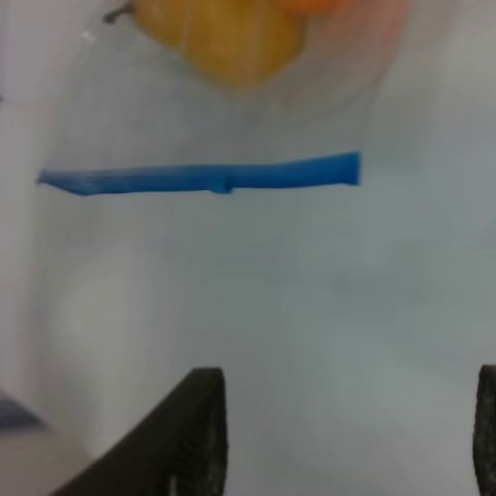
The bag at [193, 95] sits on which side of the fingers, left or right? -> left
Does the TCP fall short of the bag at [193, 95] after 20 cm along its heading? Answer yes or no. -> yes
